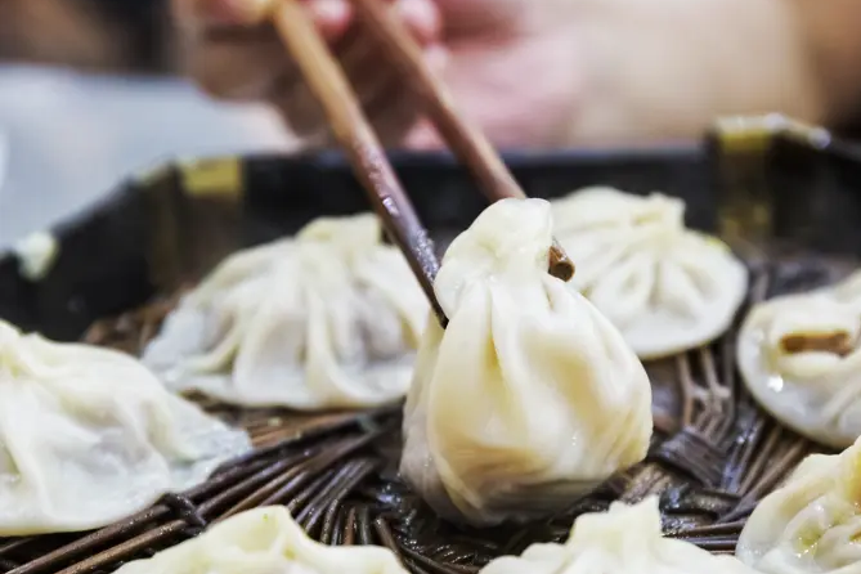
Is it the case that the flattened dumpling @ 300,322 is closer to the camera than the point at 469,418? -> no
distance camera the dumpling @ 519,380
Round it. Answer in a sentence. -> The z-distance from the camera to the dumpling @ 519,380 is 28 cm.
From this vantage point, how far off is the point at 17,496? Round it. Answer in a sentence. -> The range from the camera to the point at 17,496 is 30 cm.
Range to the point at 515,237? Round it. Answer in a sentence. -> Measured from the camera, the point at 515,237 is 28 cm away.
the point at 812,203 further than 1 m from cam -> no
